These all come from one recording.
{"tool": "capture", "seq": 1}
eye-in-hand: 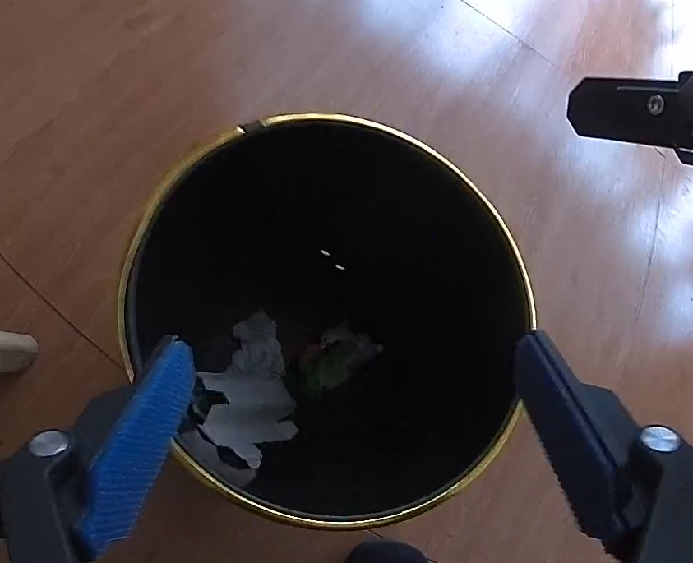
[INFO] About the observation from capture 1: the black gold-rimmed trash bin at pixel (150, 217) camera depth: 0.259 m
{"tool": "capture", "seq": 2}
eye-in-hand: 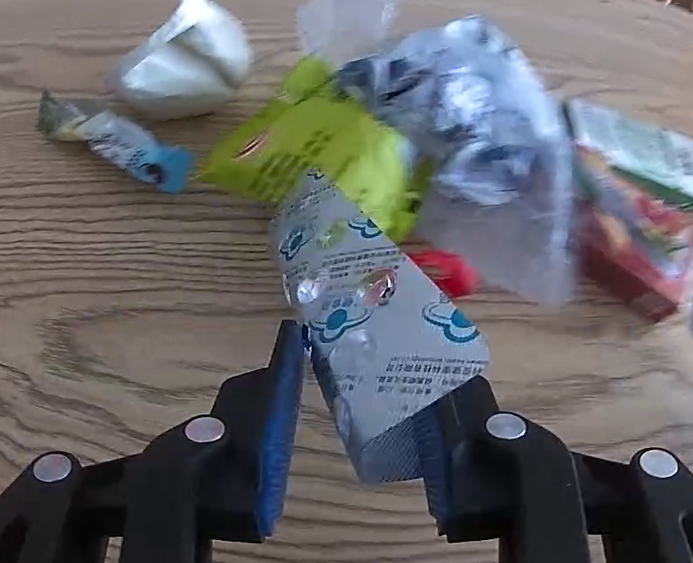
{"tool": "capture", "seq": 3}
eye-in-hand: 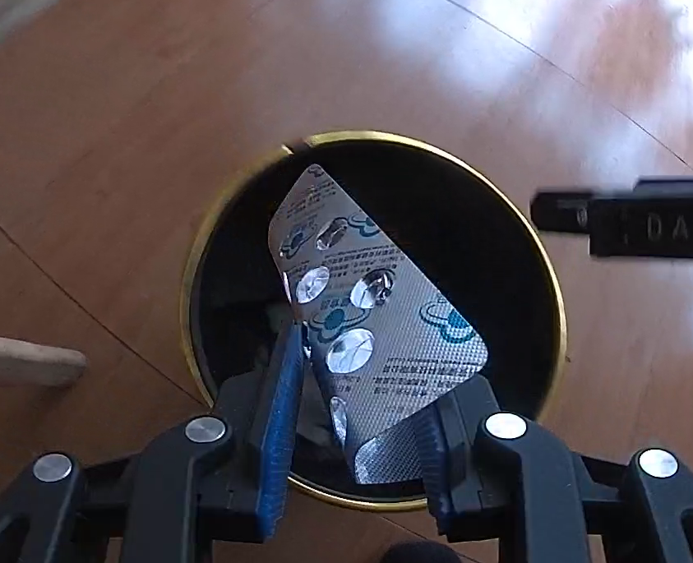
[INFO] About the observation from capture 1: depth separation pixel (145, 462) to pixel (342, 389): 0.396 m
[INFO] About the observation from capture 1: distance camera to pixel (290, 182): 0.373 m
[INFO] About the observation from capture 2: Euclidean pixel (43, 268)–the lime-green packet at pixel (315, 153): 0.129 m
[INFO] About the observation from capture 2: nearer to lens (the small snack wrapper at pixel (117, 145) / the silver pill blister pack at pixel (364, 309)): the silver pill blister pack
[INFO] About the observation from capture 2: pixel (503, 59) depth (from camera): 0.222 m
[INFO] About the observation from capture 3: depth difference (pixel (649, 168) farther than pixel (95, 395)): 0.320 m
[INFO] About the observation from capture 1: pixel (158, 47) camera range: 0.593 m
